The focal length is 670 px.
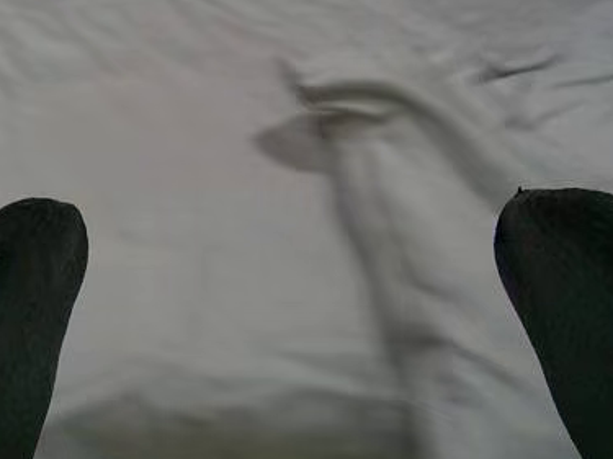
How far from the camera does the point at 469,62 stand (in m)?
0.491

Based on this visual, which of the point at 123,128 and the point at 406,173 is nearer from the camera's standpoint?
the point at 406,173

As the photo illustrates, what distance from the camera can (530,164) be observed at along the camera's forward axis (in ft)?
1.292

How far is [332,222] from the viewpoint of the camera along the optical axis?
1.318 ft

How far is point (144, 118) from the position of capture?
469 mm

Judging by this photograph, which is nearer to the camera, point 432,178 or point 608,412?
point 608,412

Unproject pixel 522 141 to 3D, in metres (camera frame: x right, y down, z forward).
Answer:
(0.135, -0.056, 0.425)

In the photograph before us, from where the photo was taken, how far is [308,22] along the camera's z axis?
1.860ft

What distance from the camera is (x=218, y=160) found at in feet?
1.434

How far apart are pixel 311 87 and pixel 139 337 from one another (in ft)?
0.605

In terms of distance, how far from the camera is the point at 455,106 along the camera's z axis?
0.416 m

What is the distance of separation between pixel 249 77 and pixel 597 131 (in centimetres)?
24.8

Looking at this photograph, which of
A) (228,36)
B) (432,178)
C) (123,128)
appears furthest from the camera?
(228,36)

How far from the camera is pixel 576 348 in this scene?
0.282ft

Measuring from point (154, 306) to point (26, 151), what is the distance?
0.166m

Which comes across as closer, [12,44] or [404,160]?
[404,160]

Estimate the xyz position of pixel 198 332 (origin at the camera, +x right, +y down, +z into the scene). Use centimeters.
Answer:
(-5.8, 5.4, 35.6)

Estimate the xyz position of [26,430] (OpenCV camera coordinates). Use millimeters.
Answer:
(-32, 23, 77)

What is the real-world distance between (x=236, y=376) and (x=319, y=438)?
0.053 meters

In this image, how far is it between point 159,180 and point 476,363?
0.222 meters

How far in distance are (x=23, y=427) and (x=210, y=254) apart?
311 millimetres

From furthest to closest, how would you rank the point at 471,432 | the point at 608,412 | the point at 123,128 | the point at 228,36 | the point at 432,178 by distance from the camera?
the point at 228,36 > the point at 123,128 > the point at 432,178 > the point at 471,432 > the point at 608,412

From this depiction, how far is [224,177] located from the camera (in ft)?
1.402
